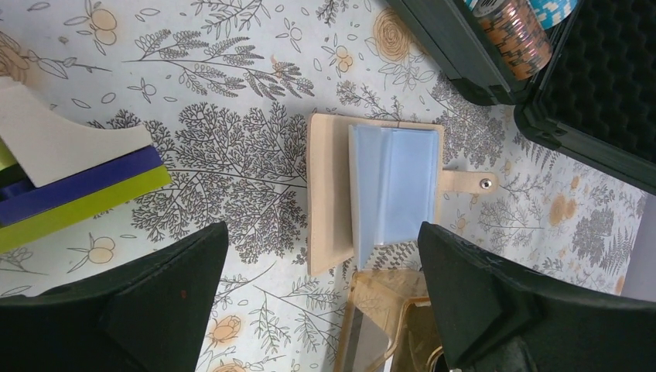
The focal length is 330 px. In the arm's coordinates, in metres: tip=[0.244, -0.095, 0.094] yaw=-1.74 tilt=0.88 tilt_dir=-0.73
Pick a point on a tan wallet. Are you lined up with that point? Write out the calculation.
Tan wallet: at (329, 180)
Where the gripper would land if lowered straight down: (255, 200)
Gap right in the picture: about 0.040 m
Gap up in the picture: about 0.013 m
Picture right, in the arm's axes = (cos(yaw), sin(yaw)) = (cos(-1.74), sin(-1.74)) = (-0.168, -0.986)
Picture up, in the arm's axes = (-sin(yaw), cos(yaw)) = (0.986, -0.168)
Move = gap right * picture right + gap up * picture up = 0.040 * (-0.168, -0.986) + 0.013 * (0.986, -0.168) = (0.006, -0.042) m
Goal = tip + move = (0.244, -0.095) + (0.006, -0.042) = (0.250, -0.137) m
Distance to move = sqrt(0.006^2 + (-0.042)^2) = 0.042 m
Lined up (within 0.02 m)? 0.042 >= 0.02, so no
